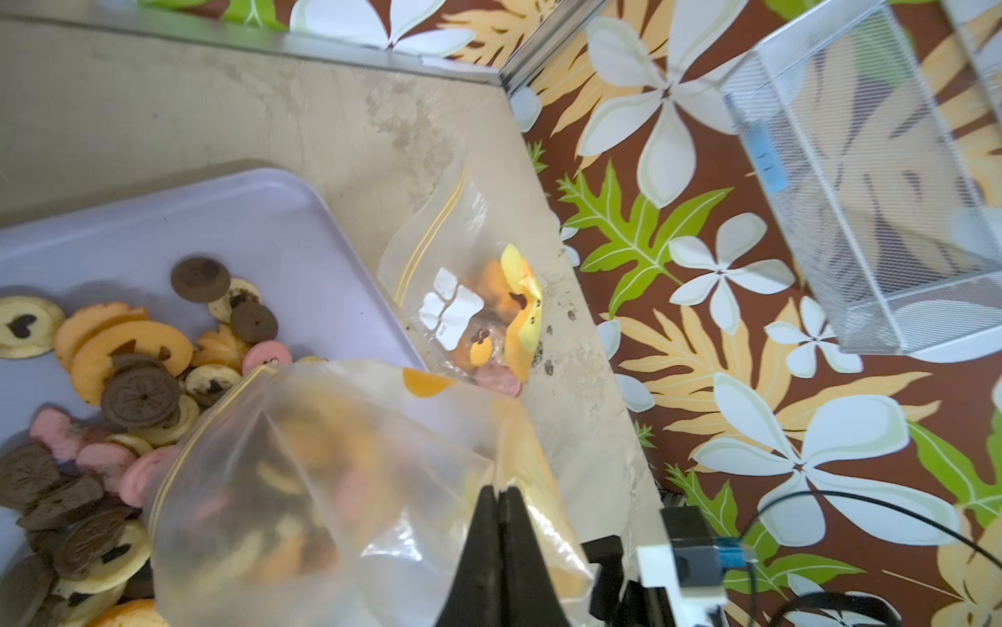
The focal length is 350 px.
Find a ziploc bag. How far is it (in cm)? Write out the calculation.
Pixel: (457, 277)
Edge pixels: (419, 209), (520, 382)
Size in pixels = sqrt((520 - 419)^2 + (382 - 209)^2) = 200 px
True size ≈ 18.7 cm
Distance = focal length * true size / size in pixels = 350 * 18.7 / 200 = 32.7 cm
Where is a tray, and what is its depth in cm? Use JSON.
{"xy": [252, 218], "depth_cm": 26.4}
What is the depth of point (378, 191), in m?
0.347
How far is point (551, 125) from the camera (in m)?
0.575
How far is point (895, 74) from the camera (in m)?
0.331
